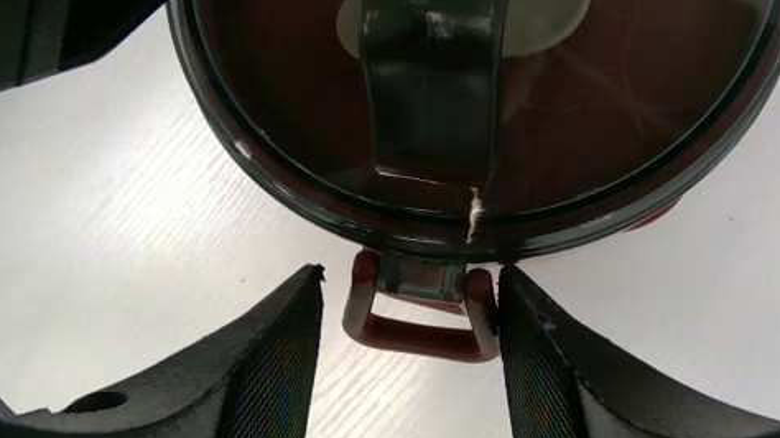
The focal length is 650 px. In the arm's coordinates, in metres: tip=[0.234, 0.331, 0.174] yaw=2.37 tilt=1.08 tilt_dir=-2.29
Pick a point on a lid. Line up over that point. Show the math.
Lid: at (535, 102)
Going straight down, the gripper lands at: (403, 274)
Error right in the picture ≈ 0.029 m
Error up in the picture ≈ 0.036 m
Picture right, in the arm's axes = (cos(yaw), sin(yaw)) = (cos(2.37), sin(2.37)) = (-0.717, 0.697)
Picture up, in the arm's axes = (-sin(yaw), cos(yaw)) = (-0.697, -0.717)
Move = error right × picture right + error up × picture up = 0.029 × (-0.717, 0.697) + 0.036 × (-0.697, -0.717) = (-0.046, -0.006) m
Target = tip + move = (0.234, 0.331) + (-0.046, -0.006) = (0.188, 0.325) m
Distance to move = √((-0.046)² + (-0.006)²) = 0.046 m
Lined up already (within 0.02 m)? 0.046 ≥ 0.02, so no
